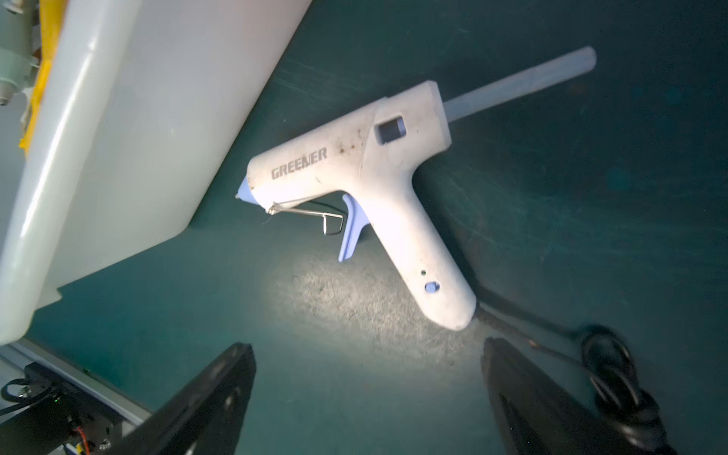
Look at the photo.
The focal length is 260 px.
- So how far away from us is point (510,299) in this picture?
[A] 123 millimetres
[B] 176 millimetres
[C] 86 millimetres
[D] 60 millimetres
- B
- Estimate the distance that separates point (196,330) and point (593,270).
[A] 840 millimetres
[B] 1301 millimetres
[C] 350 millimetres
[D] 543 millimetres
- C
- What depth does the camera see point (196,330) at?
[A] 271 millimetres
[B] 174 millimetres
[C] 112 millimetres
- A
- I need to know if point (625,60) is closer than 300 millimetres to the camera.
[A] No
[B] Yes
- B
